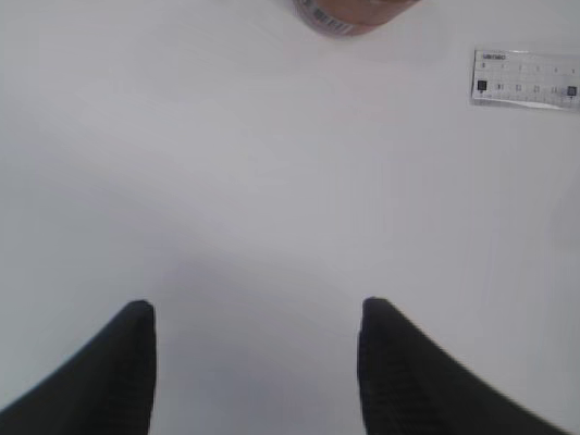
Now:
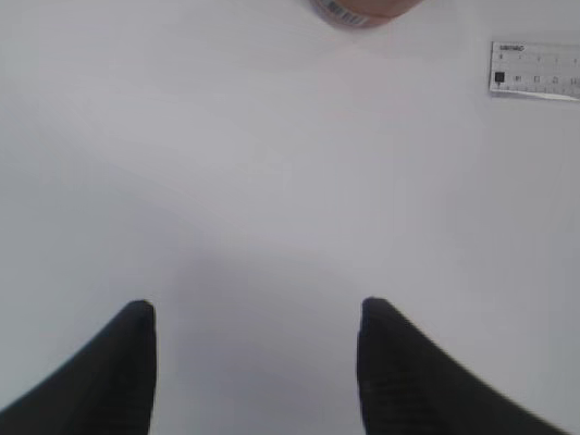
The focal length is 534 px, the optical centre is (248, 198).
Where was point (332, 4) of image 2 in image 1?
[318, 12]
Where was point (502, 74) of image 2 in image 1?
[484, 82]
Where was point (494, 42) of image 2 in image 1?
[477, 51]
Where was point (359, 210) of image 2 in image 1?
[344, 216]
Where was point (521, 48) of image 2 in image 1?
[503, 57]
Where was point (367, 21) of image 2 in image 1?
[352, 28]
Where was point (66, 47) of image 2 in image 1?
[52, 50]
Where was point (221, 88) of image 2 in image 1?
[207, 93]
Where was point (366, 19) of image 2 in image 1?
[351, 26]
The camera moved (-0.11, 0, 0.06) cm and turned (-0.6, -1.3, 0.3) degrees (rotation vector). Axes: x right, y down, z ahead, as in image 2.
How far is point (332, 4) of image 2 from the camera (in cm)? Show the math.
Match in image 1: (318, 12)
Lens distortion: small
With the camera's turn undone = (318, 12) rotated by (0.6, 1.3, -0.3) degrees = (330, 5)
Shift in x = 330 - 332 = -2 px, too small to triangulate
Depth: about 23.6 cm
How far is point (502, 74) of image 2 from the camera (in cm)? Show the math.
Match in image 1: (484, 82)
Lens distortion: small
With the camera's turn undone = (484, 82) rotated by (0.6, 1.3, -0.3) degrees = (499, 74)
Shift in x = 499 - 502 = -3 px, too small to triangulate
Depth: about 27.4 cm
